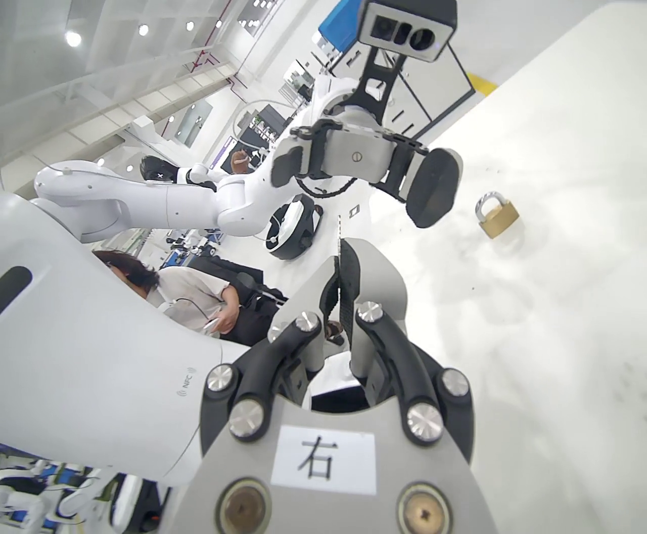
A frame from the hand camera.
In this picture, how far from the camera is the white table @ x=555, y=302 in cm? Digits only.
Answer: 22.2
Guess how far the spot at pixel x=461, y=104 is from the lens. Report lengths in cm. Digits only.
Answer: 197.4
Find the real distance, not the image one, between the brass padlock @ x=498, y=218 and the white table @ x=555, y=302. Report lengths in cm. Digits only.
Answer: 11.8
